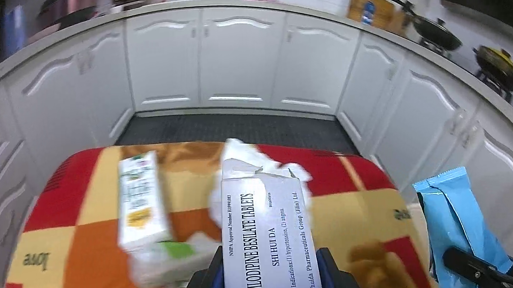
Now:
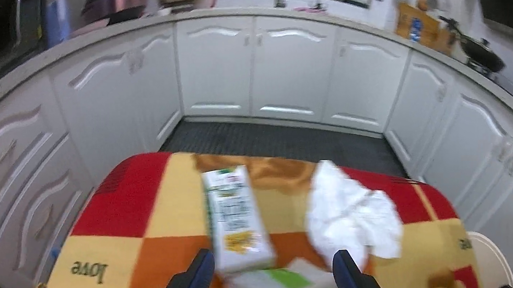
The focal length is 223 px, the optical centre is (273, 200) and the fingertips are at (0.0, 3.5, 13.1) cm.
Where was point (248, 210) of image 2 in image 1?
[150, 189]
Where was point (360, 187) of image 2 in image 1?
[268, 161]
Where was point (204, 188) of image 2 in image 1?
[119, 174]
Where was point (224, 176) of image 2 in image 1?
[136, 162]
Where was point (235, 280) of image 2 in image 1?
[134, 253]
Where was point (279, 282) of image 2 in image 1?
[169, 253]
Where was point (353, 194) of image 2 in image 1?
[259, 168]
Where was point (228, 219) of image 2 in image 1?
[132, 199]
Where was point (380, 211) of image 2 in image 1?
[289, 183]
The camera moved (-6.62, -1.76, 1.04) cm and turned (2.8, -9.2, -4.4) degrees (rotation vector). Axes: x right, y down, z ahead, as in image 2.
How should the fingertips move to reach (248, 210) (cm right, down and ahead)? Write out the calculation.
Same point in image 1: (150, 189)
Lens distortion: too large to triangulate
Depth: about 20.4 cm
Right of the camera = (x - centre x) * depth / focal length = (248 - 273) * 20.4 / 223 = -2.3 cm
Down from the camera = (y - centre y) * depth / focal length = (210 - 200) * 20.4 / 223 = 0.9 cm
From the fingertips = (right, down, depth) - fingertips = (-2.3, 0.9, 20.4) - (0.0, 3.5, 13.1) = (-2.3, -2.6, 7.3) cm
Between the fingers? no
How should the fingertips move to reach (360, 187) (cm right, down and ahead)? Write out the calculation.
Same point in image 1: (268, 161)
Lens distortion: too large to triangulate
Depth: about 26.2 cm
Right of the camera: about 10.8 cm
Down from the camera: about -1.6 cm
From the fingertips = (right, down, depth) - fingertips = (10.8, -1.6, 26.2) - (0.0, 3.5, 13.1) = (10.8, -5.1, 13.1) cm
Between the fingers? no
